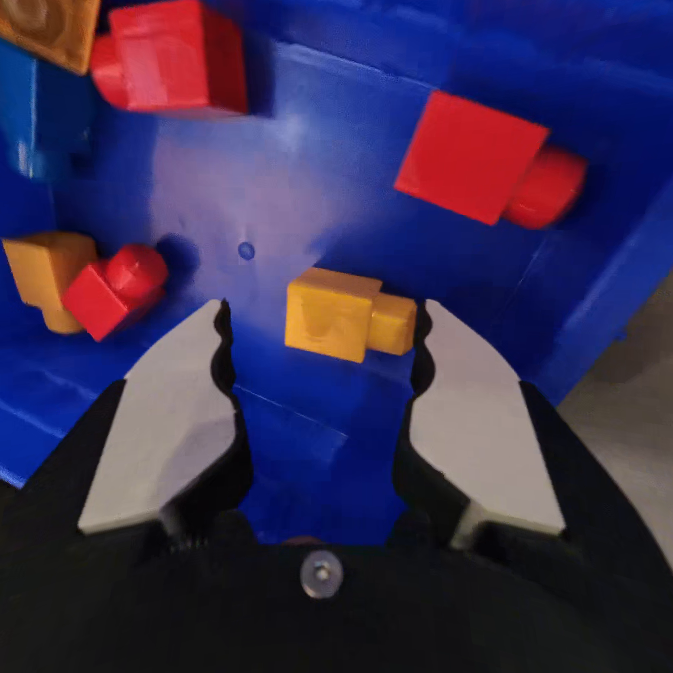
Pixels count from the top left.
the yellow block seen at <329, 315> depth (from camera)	150 millimeters
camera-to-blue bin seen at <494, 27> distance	82 millimeters
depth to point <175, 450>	70 millimeters
